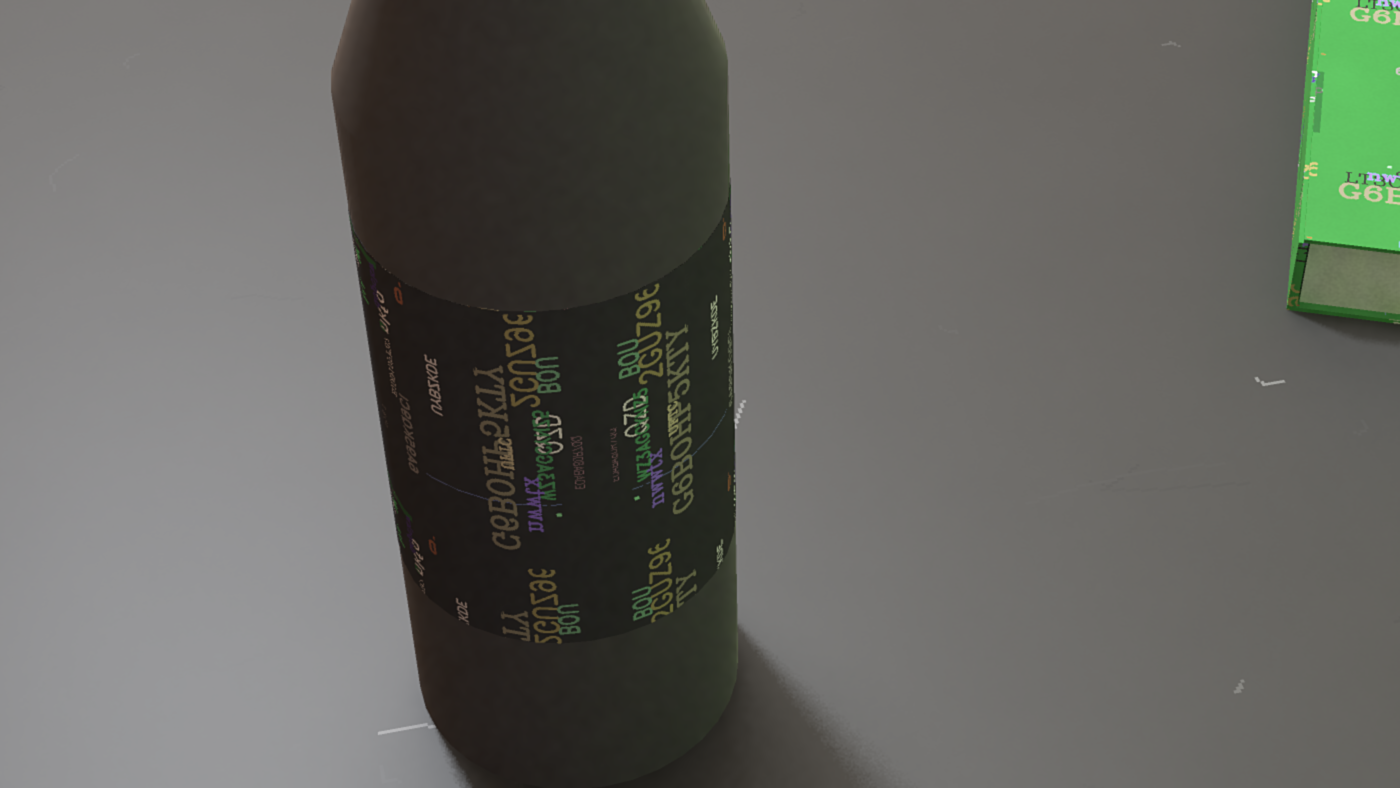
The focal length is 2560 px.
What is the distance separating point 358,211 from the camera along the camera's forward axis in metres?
0.388

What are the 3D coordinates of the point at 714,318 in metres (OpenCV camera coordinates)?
(0.002, -0.012, 0.405)

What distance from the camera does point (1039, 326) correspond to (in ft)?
1.796

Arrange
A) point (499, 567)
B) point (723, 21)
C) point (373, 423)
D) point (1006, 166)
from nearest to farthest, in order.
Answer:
1. point (499, 567)
2. point (373, 423)
3. point (1006, 166)
4. point (723, 21)

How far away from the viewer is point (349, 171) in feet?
1.263

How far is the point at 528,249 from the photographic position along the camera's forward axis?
0.373 m

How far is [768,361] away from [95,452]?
14.1 cm

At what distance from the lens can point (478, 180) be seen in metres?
0.365

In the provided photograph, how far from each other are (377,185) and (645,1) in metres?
0.049

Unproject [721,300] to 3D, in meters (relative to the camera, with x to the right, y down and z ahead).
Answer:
(0.003, -0.015, 0.406)

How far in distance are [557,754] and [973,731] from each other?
0.251 ft

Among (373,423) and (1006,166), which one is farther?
(1006,166)

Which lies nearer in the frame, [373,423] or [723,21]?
[373,423]

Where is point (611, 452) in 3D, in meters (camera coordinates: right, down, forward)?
(-0.014, 0.009, 0.404)

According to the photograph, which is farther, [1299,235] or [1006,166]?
[1006,166]

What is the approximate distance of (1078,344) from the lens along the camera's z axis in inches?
21.38

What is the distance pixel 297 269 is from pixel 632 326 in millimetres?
195

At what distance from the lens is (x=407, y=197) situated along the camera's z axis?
373mm

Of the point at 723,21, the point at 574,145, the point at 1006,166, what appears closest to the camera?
the point at 574,145

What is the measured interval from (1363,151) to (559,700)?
229mm

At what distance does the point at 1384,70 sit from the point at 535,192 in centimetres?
28.0

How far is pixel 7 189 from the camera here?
1.932 ft

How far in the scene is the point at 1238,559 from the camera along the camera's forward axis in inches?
19.58
